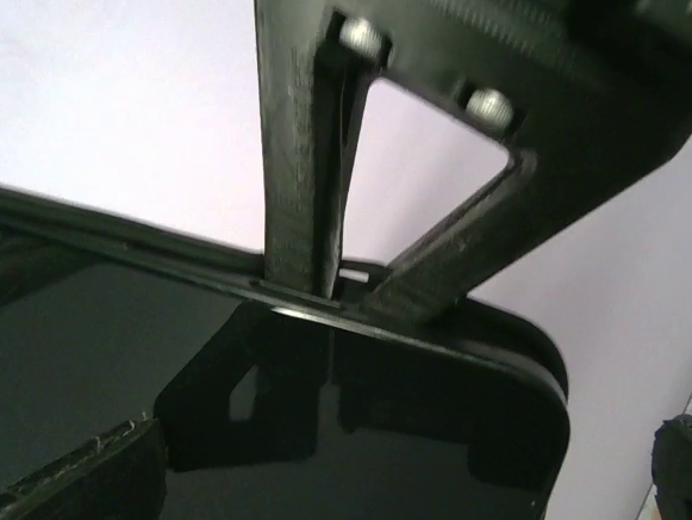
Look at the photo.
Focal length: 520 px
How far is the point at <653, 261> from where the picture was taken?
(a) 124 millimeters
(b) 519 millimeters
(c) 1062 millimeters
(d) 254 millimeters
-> b
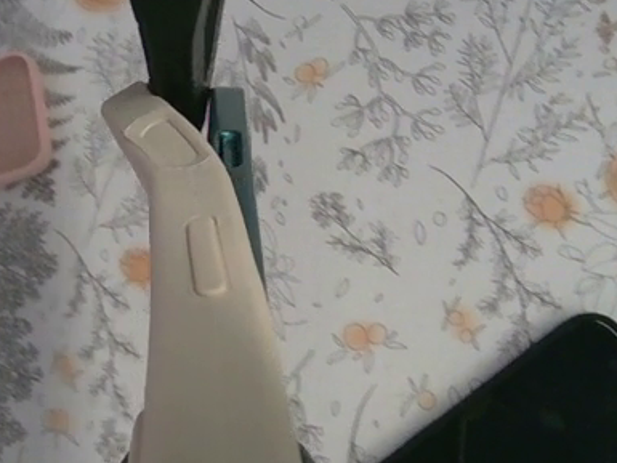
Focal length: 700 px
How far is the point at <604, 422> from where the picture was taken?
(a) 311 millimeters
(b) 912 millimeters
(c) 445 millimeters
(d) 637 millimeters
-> a
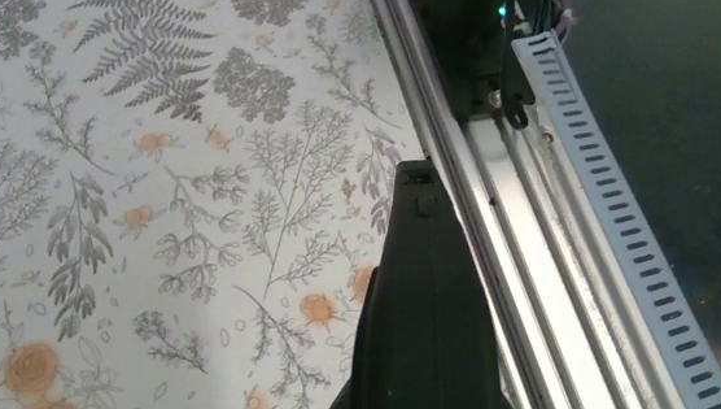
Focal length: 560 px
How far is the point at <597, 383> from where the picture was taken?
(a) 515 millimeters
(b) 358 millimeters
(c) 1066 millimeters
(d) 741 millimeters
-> b
